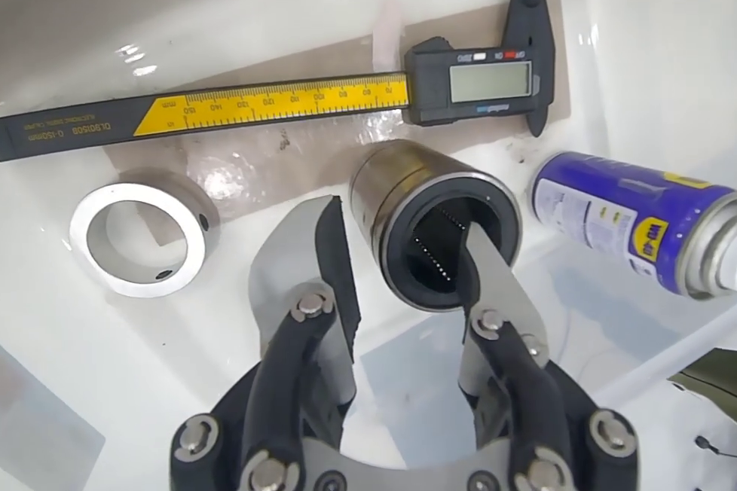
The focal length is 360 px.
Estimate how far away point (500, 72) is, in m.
0.160
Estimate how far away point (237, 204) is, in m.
0.161
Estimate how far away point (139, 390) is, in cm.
17.5
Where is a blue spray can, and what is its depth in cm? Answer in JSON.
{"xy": [697, 238], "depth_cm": 12.1}
